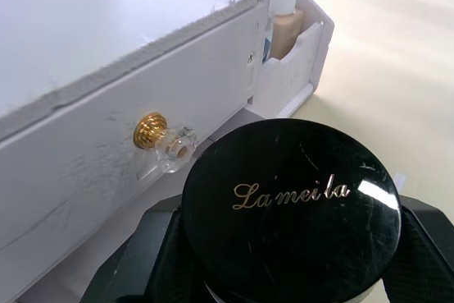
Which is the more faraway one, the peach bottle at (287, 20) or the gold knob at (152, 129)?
My answer is the peach bottle.
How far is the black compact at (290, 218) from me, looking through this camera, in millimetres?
I'd say 71 millimetres.
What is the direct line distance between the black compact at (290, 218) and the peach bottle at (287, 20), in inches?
Somewhere around 7.5 inches.
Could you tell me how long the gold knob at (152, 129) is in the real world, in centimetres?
around 1.4 centimetres
